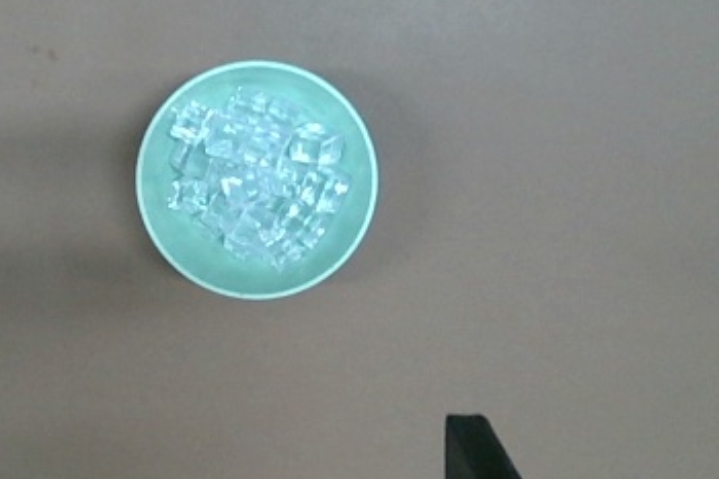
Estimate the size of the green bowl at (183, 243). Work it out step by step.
True size ≈ 13.5 cm
Edges: (136, 179), (376, 179)
Size in pixels = 376 - 136 = 240 px
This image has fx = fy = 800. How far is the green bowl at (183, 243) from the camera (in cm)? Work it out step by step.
Distance from the camera = focal length * true size / size in pixels = 800 * 13.5 / 240 = 45.0 cm
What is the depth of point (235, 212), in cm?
46.7
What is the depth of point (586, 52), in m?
0.482
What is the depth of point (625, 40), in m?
0.481
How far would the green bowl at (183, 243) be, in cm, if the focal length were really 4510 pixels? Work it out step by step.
Distance from the camera = focal length * true size / size in pixels = 4510 * 13.5 / 240 = 253.7 cm
